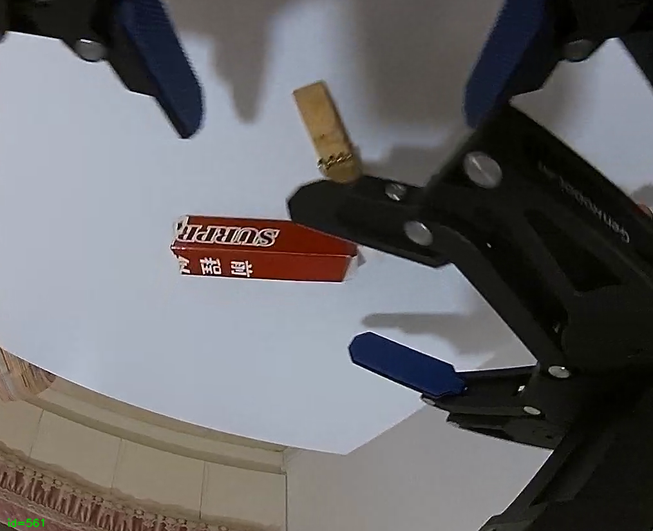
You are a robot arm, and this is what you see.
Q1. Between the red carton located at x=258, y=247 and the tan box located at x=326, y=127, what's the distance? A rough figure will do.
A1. Close to 59 millimetres.

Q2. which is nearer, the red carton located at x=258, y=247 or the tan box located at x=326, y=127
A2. It's the tan box.

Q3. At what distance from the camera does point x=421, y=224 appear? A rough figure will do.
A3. Around 95 millimetres.

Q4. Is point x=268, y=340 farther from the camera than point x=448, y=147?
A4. Yes

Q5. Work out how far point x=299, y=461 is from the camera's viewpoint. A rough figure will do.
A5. 1458 millimetres.

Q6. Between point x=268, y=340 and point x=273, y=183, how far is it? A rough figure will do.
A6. About 109 millimetres.

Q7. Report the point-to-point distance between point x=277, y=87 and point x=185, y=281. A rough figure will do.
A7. Straight line: 115 millimetres.

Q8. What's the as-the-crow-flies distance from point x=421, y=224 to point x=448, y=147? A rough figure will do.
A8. Looks like 75 millimetres.

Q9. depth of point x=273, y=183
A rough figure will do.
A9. Maybe 163 millimetres.

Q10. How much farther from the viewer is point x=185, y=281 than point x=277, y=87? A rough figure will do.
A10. I'd say 67 millimetres.

